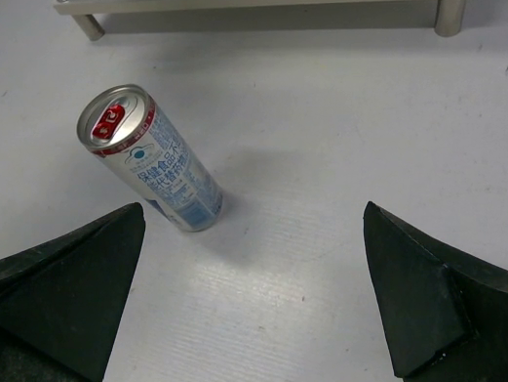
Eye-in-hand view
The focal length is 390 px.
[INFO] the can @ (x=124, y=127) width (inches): 2
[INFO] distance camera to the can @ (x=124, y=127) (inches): 9
